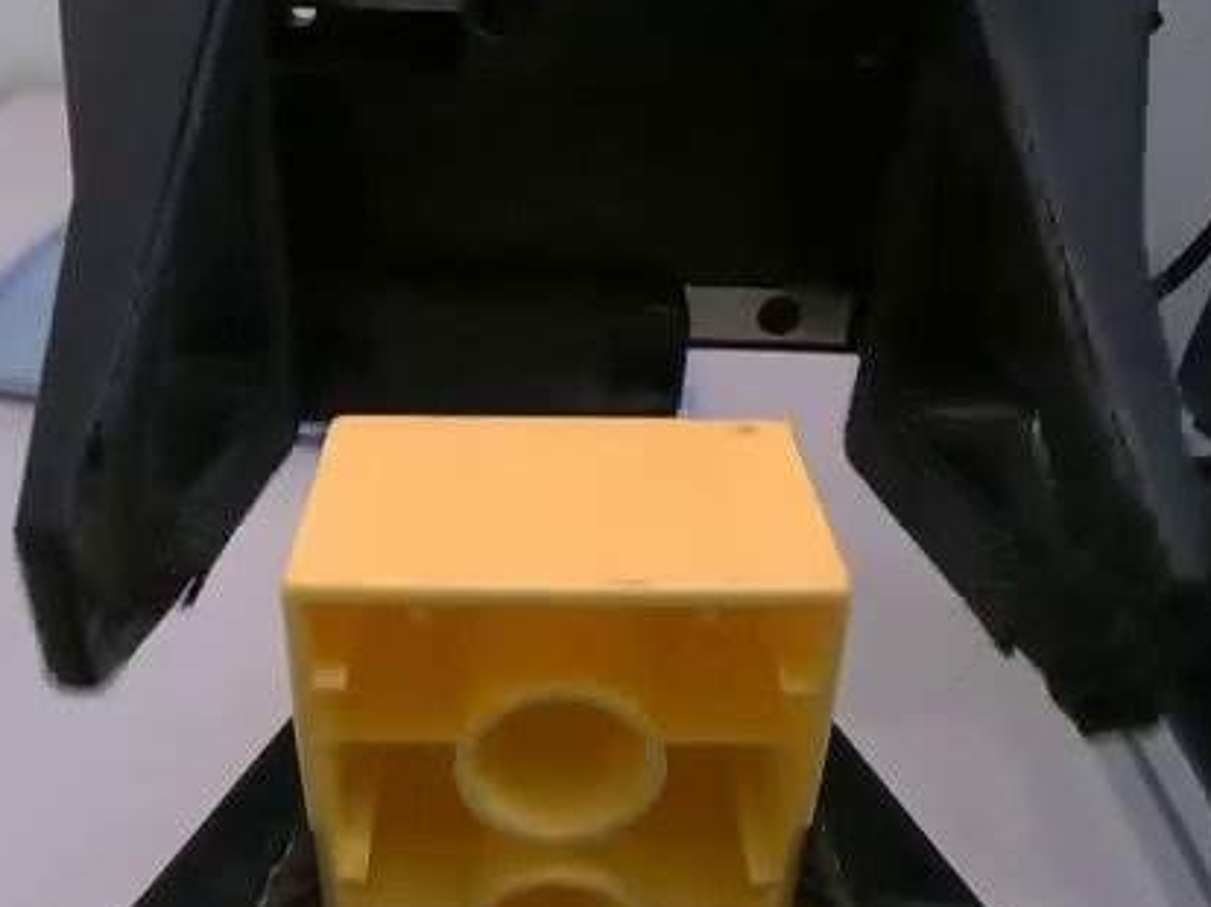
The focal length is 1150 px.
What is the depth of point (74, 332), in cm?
8.1
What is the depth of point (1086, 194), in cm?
9.2
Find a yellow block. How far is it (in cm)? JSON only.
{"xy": [563, 519], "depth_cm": 6.8}
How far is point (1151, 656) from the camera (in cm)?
7.3
